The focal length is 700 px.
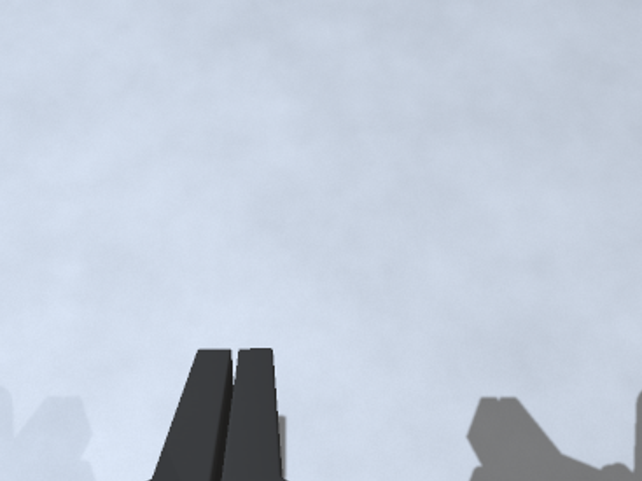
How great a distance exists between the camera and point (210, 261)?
301 millimetres

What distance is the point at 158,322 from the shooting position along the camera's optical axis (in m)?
0.290

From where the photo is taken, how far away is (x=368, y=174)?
12.57 inches

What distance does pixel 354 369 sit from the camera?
285 mm

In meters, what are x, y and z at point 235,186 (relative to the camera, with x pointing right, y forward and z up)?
(-0.039, 0.315, 0.024)

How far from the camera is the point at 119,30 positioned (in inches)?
13.62

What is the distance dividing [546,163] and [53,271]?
0.737 ft

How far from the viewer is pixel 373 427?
0.908 ft

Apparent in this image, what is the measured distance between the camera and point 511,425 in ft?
0.914

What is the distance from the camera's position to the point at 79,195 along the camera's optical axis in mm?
312

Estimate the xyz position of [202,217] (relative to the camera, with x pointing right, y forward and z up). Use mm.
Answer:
(-53, 309, 10)

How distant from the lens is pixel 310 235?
0.307 metres

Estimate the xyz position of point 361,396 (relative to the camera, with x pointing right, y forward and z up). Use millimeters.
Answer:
(16, 281, -63)
